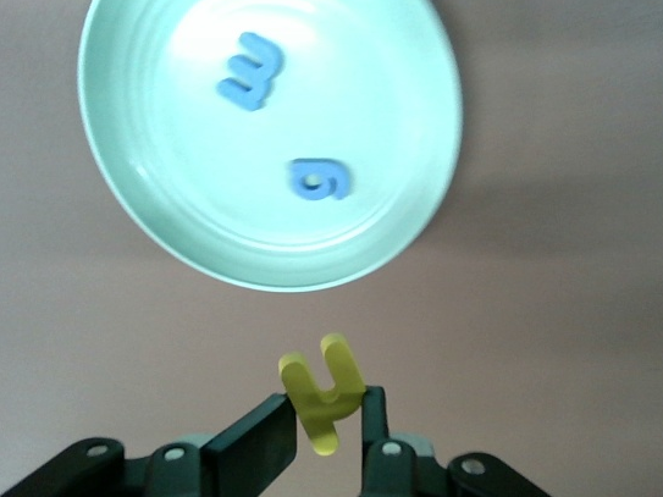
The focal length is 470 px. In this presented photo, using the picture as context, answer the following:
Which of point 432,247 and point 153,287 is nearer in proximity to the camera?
point 432,247

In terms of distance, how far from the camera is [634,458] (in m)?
0.355

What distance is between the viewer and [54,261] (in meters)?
0.342

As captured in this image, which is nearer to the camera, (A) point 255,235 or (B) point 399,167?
(B) point 399,167

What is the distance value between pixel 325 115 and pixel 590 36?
0.459ft

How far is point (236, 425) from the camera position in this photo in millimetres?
130

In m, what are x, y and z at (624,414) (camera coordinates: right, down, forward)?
(0.216, 0.122, 0.337)

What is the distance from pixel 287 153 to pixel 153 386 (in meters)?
0.236

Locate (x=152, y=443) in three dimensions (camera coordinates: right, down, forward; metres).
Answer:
(-0.159, 0.173, 0.424)

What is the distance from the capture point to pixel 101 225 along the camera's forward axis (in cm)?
32.2

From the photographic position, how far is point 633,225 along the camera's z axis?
0.883 ft

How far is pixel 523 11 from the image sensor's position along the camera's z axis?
22.8 cm

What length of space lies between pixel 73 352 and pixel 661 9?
1.458 ft

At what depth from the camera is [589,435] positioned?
1.149 ft

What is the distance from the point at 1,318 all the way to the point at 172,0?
0.935ft

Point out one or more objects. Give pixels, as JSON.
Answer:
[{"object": "yellow hooked letter", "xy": [321, 392]}]

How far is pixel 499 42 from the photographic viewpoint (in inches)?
9.28

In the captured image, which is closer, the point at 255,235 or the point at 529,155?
the point at 529,155
